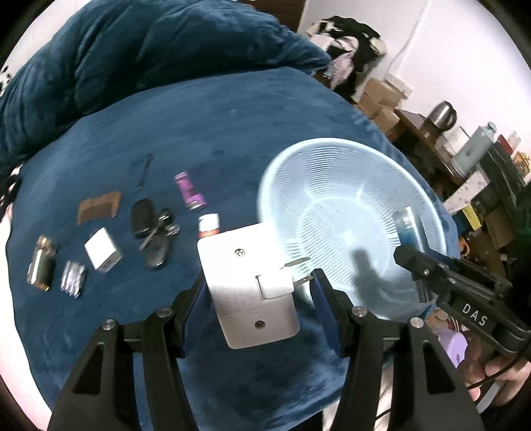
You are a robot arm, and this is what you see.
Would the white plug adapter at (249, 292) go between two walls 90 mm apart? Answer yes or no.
Yes.
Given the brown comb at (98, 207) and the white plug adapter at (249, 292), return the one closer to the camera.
white plug adapter
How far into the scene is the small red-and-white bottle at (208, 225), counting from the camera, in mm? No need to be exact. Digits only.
262
